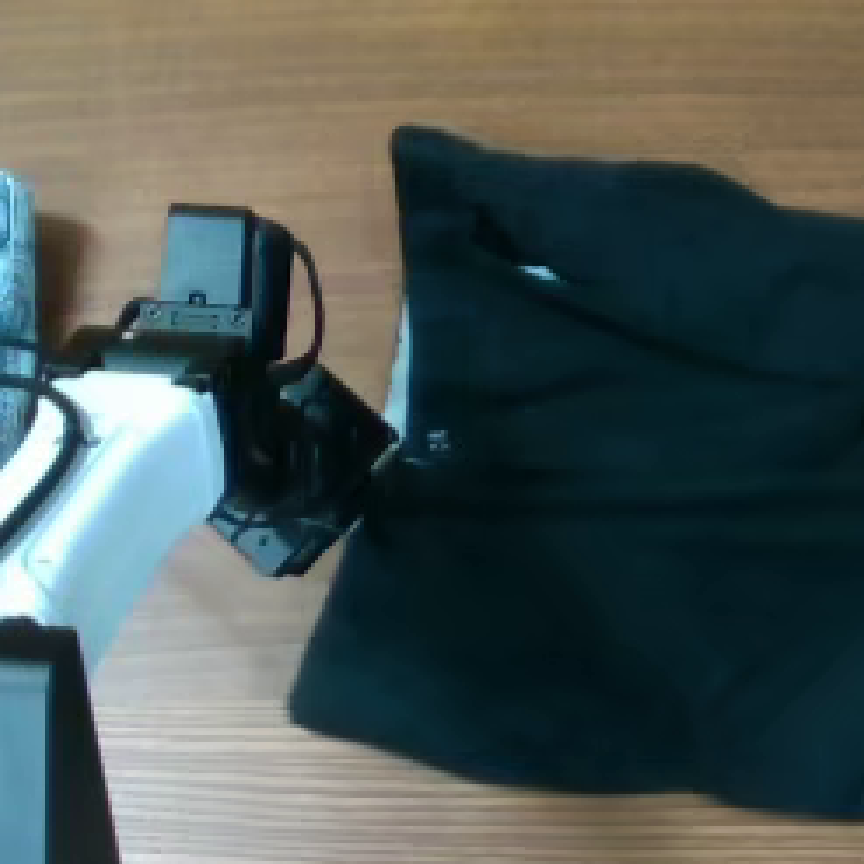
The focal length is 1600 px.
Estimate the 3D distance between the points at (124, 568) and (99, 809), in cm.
10.2
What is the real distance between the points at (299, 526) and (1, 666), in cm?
36.6
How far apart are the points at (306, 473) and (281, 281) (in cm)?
9.4
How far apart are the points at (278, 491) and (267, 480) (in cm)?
2.3
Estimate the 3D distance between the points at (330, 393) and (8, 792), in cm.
39.8
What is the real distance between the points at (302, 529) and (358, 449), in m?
0.050
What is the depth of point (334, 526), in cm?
83.1
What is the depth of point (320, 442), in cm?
79.6
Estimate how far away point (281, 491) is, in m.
0.774
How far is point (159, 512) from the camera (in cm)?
59.6
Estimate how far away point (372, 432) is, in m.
0.816
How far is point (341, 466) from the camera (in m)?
0.817
